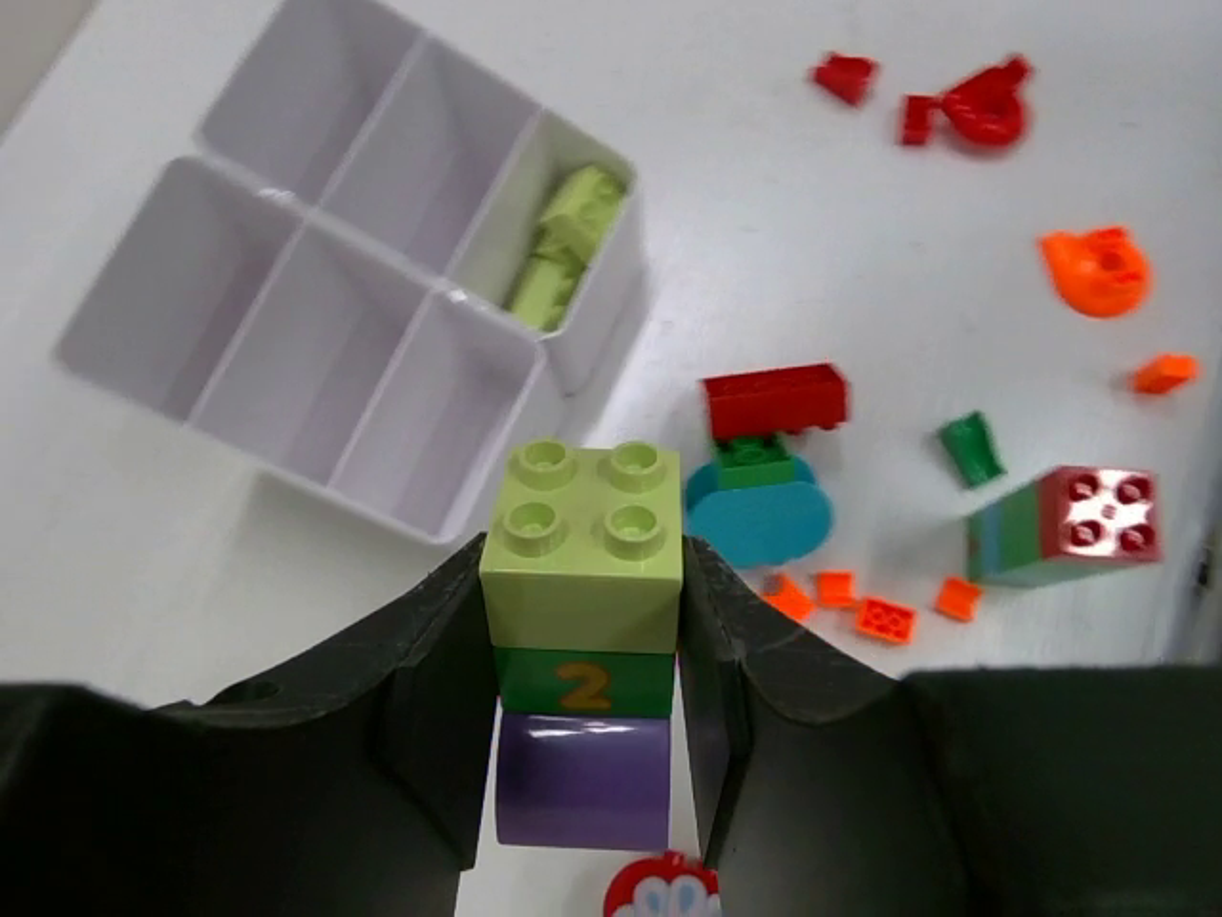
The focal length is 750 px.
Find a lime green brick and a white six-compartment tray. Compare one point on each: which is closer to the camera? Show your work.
Lime green brick: pixel (583, 549), depth: about 12.0 cm
White six-compartment tray: pixel (298, 297), depth: about 30.2 cm
Depths: 12.0 < 30.2
Closer to the camera: lime green brick
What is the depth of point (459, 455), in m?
0.369
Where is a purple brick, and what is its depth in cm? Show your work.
Pixel: (583, 782)
Edges: (580, 846), (585, 718)
Size in the image = sqrt((585 - 580)^2 + (846 - 718)^2) = 128 px
Physical size: about 2.4 cm
Distance from the camera = focal length * physical size / size in the image = 750 * 2.4 / 128 = 14.1 cm
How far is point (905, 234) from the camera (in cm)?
38.8
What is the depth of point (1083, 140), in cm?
39.2
